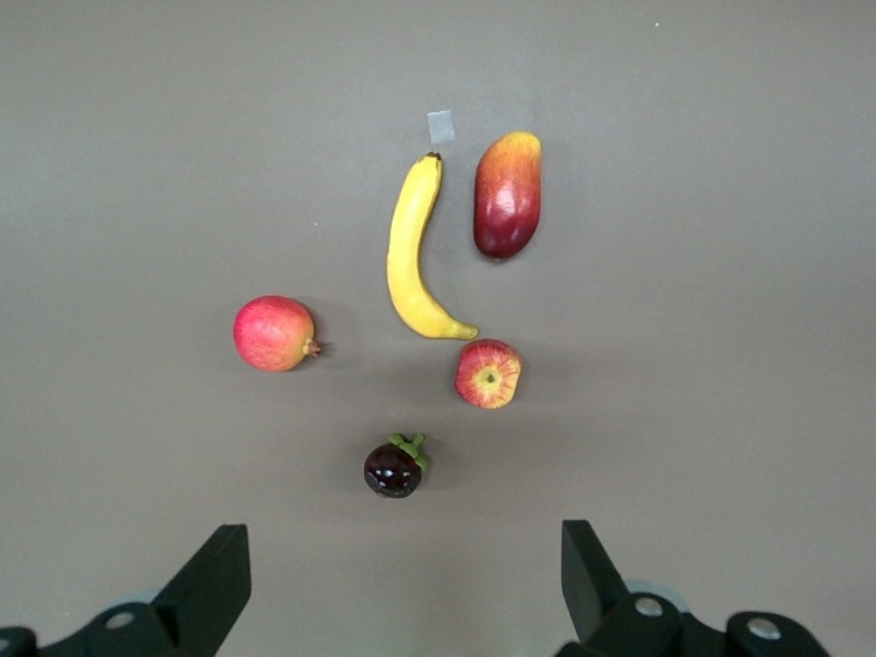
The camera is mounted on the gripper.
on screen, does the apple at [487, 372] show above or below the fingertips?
above
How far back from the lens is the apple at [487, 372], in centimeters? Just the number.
51.0
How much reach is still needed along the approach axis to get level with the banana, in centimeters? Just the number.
37.2
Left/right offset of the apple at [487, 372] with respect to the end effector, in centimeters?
right 5.3
